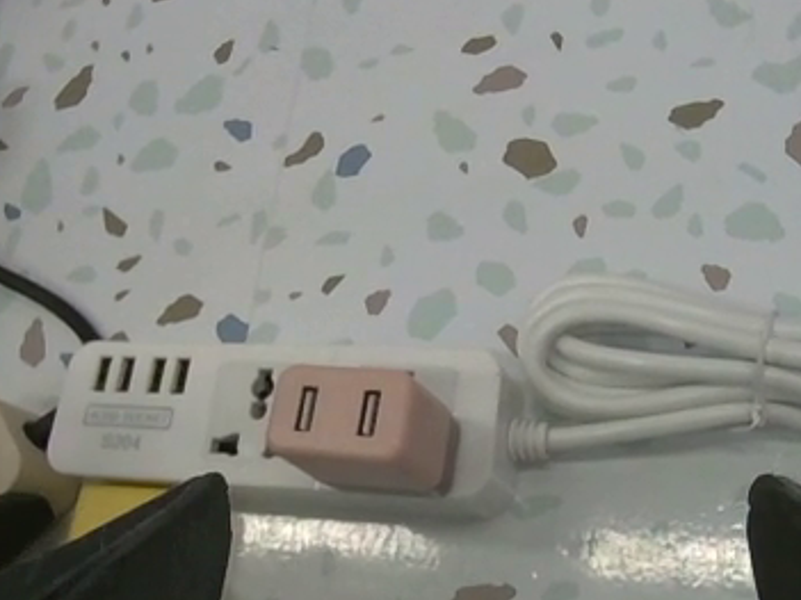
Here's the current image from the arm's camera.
After a 8 cm push forward along its pointing axis, is the end effector still shy of the white adapter at (149, 411)? -> Yes.
Tell me the sideways offset of the white adapter at (149, 411) relative to the end effector. A rough figure will do. -> Approximately 11 cm left.
